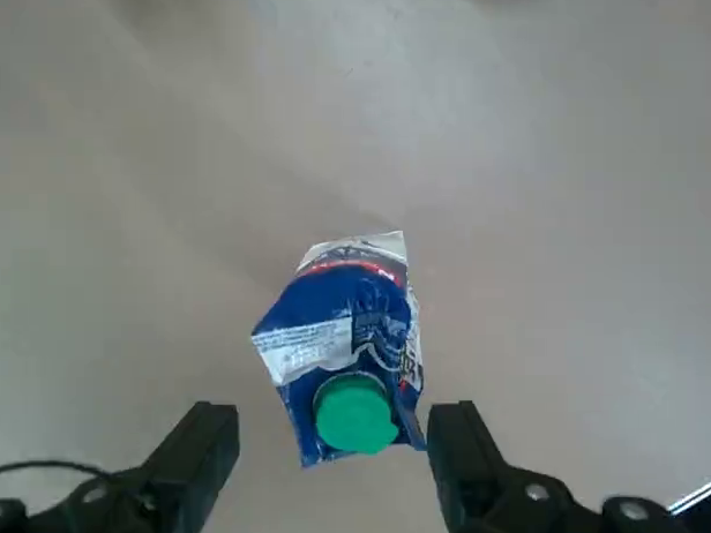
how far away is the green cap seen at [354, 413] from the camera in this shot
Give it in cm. Roughly 17.0 cm from the viewpoint.
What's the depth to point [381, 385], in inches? The depth is 6.7 in.
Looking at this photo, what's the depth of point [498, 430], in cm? Somewhere near 37.6 cm.
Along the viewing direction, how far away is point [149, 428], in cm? 38.6 cm or so.
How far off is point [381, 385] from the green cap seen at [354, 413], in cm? Straight line: 1.5 cm.
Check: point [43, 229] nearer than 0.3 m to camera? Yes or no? No
